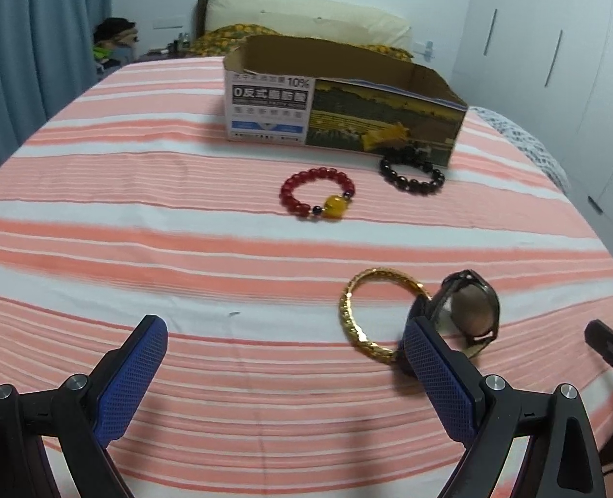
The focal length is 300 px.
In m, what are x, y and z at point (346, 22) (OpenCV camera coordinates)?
(0.350, -1.751, 1.827)

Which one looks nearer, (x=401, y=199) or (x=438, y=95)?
(x=401, y=199)

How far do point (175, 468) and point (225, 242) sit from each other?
5.81 inches

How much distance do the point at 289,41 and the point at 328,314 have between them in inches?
16.19

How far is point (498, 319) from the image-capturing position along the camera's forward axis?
153 mm

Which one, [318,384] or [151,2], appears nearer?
[318,384]

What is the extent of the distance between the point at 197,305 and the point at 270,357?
53mm

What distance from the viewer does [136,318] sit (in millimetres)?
150

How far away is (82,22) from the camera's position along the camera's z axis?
3.270 feet

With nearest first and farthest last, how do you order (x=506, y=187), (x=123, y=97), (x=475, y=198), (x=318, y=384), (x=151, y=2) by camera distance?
(x=318, y=384) < (x=475, y=198) < (x=506, y=187) < (x=123, y=97) < (x=151, y=2)

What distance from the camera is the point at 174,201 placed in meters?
0.222

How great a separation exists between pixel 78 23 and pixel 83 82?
401 mm

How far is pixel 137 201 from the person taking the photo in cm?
21.5

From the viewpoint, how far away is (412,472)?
0.114m

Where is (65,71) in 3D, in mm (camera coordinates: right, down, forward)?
(-1333, -986, 1035)

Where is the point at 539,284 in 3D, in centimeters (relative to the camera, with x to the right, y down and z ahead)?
(22.5, 3.7, 22.3)

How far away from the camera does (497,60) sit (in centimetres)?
176.3

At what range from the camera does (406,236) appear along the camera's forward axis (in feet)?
0.784

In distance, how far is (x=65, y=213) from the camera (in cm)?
19.2

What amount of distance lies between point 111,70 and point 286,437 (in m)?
2.309

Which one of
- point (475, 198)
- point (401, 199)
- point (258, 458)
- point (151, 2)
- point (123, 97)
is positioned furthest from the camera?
point (151, 2)

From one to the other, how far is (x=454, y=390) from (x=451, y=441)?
9.2cm

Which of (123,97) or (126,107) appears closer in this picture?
(126,107)
